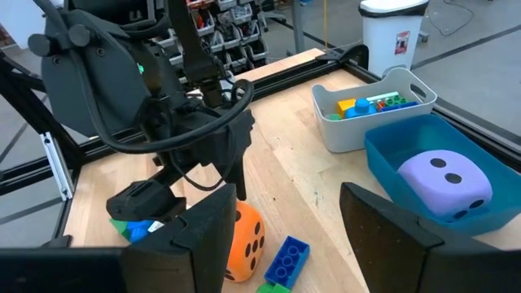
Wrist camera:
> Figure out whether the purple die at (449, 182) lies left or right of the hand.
Right.
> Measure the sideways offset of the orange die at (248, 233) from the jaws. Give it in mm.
Left: 27 mm.
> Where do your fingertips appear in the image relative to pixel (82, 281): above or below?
Above.
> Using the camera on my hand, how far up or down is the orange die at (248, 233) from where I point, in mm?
Down: 157 mm.
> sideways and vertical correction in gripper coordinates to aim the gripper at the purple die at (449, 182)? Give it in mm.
Right: 210 mm, down: 90 mm.
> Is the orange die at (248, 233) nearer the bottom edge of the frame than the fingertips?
Yes.
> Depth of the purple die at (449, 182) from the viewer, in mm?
304 mm.
